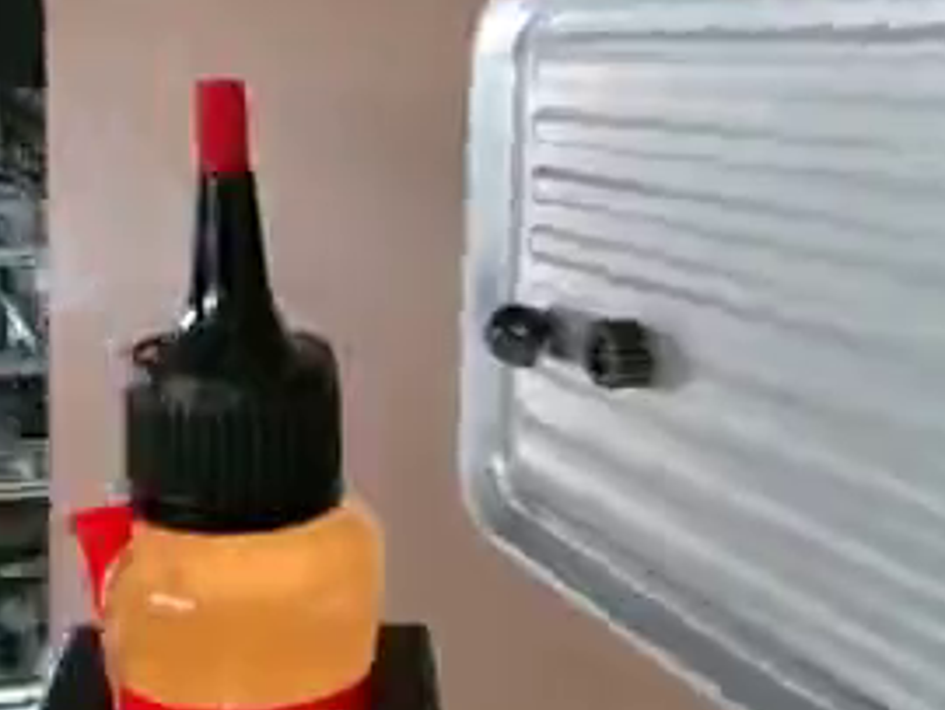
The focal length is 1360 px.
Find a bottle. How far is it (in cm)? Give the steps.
Location: (239, 599)
Endpoints: (106, 578), (380, 544)
Size in the image = sqrt((380 - 106)**2 + (578 - 544)**2) = 276 px
Real size ~ 2.6 cm
Distance from the camera = focal length * real size / size in the image = 1360 * 2.6 / 276 = 12.8 cm
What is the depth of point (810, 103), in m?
0.338
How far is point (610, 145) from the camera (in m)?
0.427
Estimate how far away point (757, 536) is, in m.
0.363
